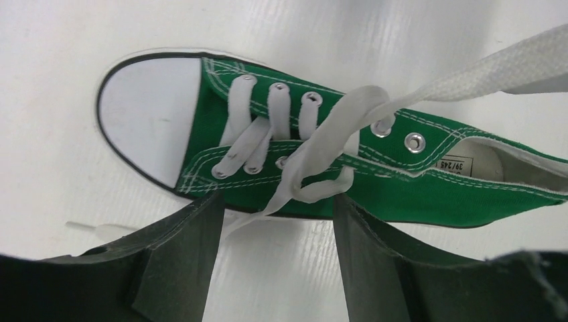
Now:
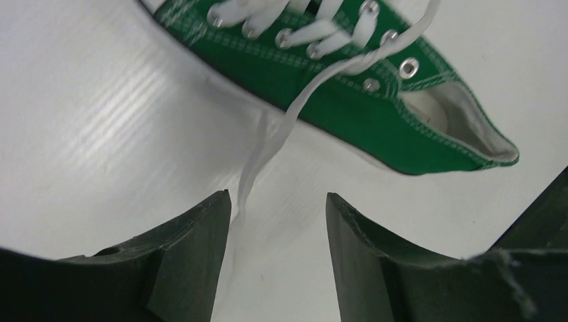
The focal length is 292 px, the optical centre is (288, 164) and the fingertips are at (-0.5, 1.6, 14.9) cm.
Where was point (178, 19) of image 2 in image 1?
[193, 185]
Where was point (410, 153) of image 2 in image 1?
[468, 209]
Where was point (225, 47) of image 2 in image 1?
[238, 187]
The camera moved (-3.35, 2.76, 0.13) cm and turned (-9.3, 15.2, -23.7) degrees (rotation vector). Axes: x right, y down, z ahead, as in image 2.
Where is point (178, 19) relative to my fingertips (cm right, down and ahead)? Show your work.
In image 1: (193, 185)
Lens distortion: small
Without the rotation = (193, 185) rotated by (9.3, -15.2, 23.7) degrees = (107, 75)
Shift in x = 107 - 178 = -71 px
Pixels from centre = 107 - 288 = -181 px
Depth = (focal length * move right - pixels from centre * move ahead) / shift = (292 * (-3.35) - (-181) * 0.13) / (-71) = (-978.2 - (-23.53)) / (-71) = -954.67 / (-71) = 13.4 cm
Right of the camera = (x - centre x) * depth / focal length = (178 - 288) * 13.4 / 292 = -5.0 cm
Down from the camera = (y - centre y) * depth / focal length = (19 - 164) * 13.4 / 292 = -6.7 cm
From the fingertips = (right, down, depth) - fingertips = (-5.0, -6.7, 13.4) - (-0.5, 1.6, 14.9) = (-4.5, -8.3, -1.5) cm
Would the fingertips close on that exact spot? no
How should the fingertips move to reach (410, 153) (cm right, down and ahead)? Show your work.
In image 1: (468, 209)
Lens distortion: small
Without the rotation = (468, 209) rotated by (9.3, -15.2, 23.7) degrees = (354, 205)
Shift in x = 354 - 410 = -56 px
Pixels from centre = 354 - 288 = 66 px
Depth = (focal length * move right - pixels from centre * move ahead) / shift = (292 * (-3.35) - 66 * 0.13) / (-56) = (-978.2 - 8.58) / (-56) = -986.78 / (-56) = 17.6 cm
Right of the camera ≈ 7.5 cm
Down from the camera ≈ -0.6 cm
From the fingertips = (right, down, depth) - fingertips = (7.5, -0.6, 17.6) - (-0.5, 1.6, 14.9) = (8.0, -2.2, 2.7) cm
Would the fingertips close on that exact spot? no
